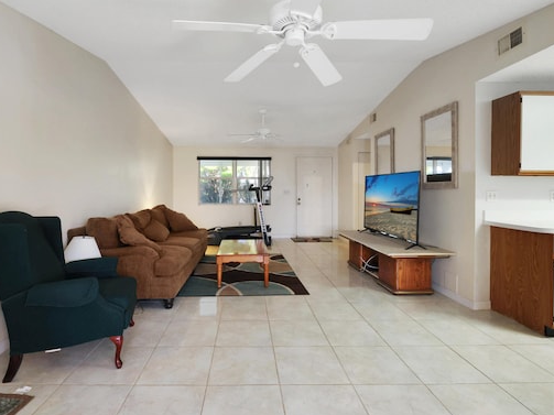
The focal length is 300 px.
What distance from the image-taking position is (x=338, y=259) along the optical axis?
211 inches

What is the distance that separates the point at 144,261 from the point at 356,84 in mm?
3648

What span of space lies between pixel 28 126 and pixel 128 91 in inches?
89.0

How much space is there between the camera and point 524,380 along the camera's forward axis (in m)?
2.08

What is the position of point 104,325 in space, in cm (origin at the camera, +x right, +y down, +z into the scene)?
(-113, 77, 186)

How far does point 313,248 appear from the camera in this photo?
20.7 ft

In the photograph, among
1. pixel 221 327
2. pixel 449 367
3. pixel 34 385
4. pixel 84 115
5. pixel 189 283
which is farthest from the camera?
pixel 189 283

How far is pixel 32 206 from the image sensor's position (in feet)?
7.63

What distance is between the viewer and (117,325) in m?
1.90

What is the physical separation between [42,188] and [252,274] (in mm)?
2747

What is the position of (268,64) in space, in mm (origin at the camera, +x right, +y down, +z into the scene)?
(-127, -1805, 3687)

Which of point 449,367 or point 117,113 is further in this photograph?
point 117,113

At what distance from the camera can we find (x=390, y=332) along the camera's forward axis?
2.65 m

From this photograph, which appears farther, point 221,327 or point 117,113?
point 117,113

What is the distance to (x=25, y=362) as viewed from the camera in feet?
6.48

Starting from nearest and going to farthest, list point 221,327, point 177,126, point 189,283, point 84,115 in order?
point 221,327, point 84,115, point 189,283, point 177,126

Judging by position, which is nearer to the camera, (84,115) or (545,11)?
(545,11)

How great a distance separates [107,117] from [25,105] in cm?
144

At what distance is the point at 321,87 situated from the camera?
14.3 ft

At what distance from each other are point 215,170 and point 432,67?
5131 mm

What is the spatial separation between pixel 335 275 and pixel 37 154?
12.3 feet

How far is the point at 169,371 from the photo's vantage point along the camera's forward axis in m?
1.95

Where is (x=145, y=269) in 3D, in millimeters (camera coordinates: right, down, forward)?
(-1330, 619, 2898)
